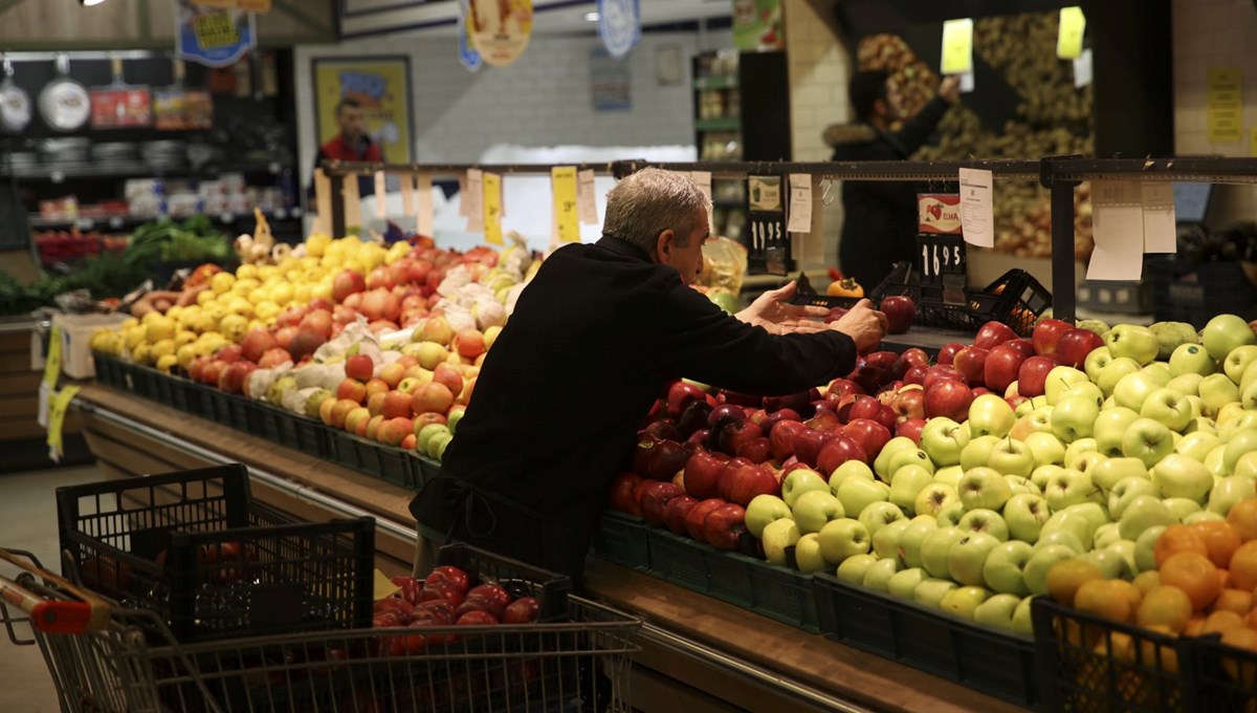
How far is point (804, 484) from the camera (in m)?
2.902
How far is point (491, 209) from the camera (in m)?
5.422
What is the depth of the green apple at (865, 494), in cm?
279.9
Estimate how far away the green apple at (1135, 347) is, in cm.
294.5
